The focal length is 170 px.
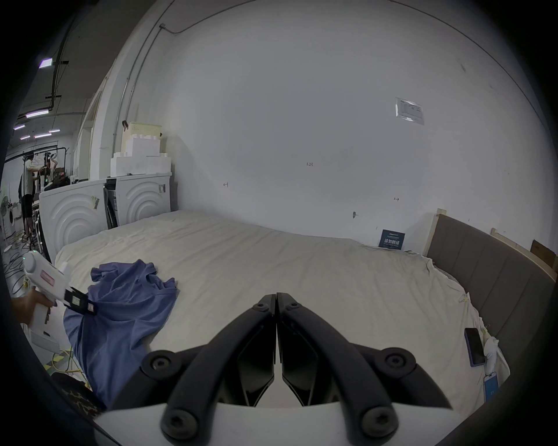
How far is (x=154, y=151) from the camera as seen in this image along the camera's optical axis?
43.41 inches

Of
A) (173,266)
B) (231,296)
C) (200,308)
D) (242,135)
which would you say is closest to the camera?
(200,308)

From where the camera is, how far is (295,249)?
837 millimetres

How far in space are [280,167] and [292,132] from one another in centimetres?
26.6

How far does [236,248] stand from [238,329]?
2.453 feet

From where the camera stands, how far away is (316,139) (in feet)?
3.21

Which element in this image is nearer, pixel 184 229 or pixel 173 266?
pixel 173 266

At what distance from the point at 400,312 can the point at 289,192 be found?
950 mm

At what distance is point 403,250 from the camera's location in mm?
952

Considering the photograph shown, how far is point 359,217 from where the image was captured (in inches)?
39.96

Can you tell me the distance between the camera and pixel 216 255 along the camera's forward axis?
680mm

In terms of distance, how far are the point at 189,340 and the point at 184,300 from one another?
14.1 cm

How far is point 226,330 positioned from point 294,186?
109.2cm

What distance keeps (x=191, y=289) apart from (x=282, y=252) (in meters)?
0.46

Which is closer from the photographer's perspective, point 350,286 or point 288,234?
point 350,286

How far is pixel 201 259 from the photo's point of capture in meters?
0.63

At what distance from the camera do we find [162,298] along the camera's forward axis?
0.36 m

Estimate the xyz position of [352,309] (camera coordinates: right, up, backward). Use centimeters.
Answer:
(22.6, -26.5, -43.7)

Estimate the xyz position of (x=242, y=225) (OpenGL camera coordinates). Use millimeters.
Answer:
(-258, -13, -1141)

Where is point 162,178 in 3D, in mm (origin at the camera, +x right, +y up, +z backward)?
(-1057, 409, -1222)

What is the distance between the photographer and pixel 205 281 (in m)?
0.50

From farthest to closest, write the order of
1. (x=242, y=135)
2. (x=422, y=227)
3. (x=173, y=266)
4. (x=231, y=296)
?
(x=242, y=135), (x=422, y=227), (x=173, y=266), (x=231, y=296)

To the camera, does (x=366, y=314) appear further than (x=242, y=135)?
No
